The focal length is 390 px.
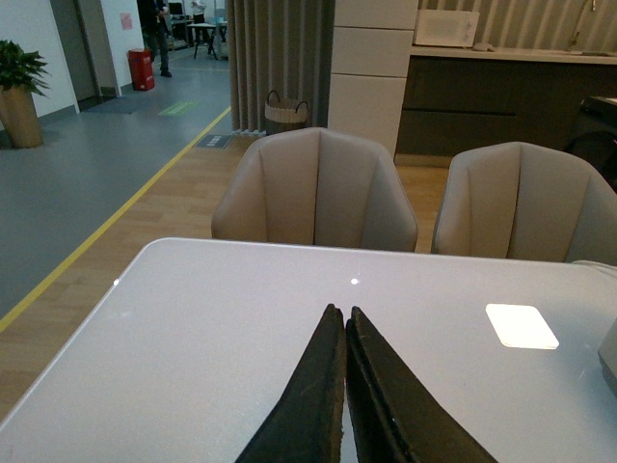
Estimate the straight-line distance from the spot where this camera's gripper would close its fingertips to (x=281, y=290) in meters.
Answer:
0.590

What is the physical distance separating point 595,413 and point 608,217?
1.844ft

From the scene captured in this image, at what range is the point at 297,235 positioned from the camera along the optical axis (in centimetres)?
97.7

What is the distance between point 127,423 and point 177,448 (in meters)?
0.074

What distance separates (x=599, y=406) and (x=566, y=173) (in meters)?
0.626

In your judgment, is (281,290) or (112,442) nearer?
(112,442)

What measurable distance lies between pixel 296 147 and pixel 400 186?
10.53 inches

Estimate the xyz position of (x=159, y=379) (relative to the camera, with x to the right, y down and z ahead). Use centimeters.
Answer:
(-19.7, 18.9, 50.8)

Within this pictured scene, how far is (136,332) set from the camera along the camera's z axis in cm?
58.3

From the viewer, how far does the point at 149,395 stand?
1.592 ft

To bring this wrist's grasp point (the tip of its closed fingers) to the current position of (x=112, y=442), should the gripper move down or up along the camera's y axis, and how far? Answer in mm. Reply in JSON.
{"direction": "down", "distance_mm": 212}

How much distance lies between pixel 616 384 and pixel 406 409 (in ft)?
2.008

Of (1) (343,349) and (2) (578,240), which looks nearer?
(1) (343,349)

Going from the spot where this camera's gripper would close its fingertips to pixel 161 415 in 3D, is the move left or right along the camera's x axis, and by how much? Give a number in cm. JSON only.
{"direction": "left", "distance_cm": 18.6}

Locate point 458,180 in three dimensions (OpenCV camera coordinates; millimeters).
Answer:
(354, -131, 900)

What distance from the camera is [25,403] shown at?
0.472 m

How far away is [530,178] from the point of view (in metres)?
0.932

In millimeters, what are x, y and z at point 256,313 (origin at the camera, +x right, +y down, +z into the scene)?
(-83, 125, 629)

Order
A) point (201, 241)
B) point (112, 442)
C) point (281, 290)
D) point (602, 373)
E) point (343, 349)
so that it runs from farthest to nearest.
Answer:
point (201, 241) > point (281, 290) > point (602, 373) > point (112, 442) > point (343, 349)

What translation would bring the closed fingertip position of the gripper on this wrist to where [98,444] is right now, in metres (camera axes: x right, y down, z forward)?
(-0.245, 0.213, 0.328)

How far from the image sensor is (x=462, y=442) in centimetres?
5.9

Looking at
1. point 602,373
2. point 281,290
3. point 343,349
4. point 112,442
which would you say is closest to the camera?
point 343,349

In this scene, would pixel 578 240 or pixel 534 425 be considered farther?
pixel 578 240

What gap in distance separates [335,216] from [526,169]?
1.589 ft

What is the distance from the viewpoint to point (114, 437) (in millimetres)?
437

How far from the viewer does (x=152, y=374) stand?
51.5 cm

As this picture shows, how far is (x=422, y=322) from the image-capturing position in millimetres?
616
